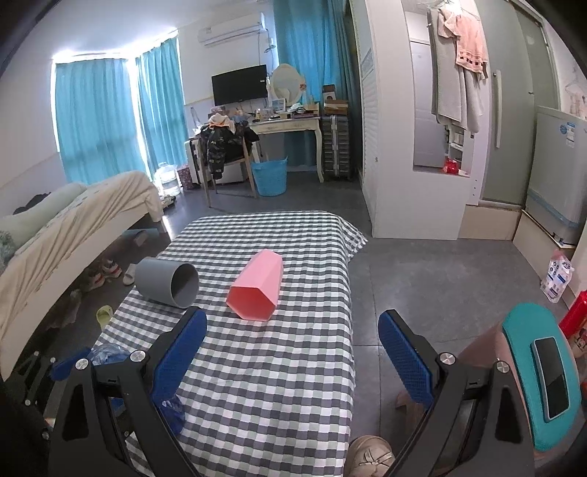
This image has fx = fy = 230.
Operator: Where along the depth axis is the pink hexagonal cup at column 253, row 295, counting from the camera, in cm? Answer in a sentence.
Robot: The camera sees the pink hexagonal cup at column 253, row 295 at a depth of 26.6 centimeters.
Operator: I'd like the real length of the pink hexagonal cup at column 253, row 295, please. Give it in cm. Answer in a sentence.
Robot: Measured along its longest side, the pink hexagonal cup at column 253, row 295 is about 10.6 centimeters.
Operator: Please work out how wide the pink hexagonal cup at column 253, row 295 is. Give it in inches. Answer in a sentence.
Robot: A gripper closing on the pink hexagonal cup at column 253, row 295 needs an opening of about 2.2 inches.
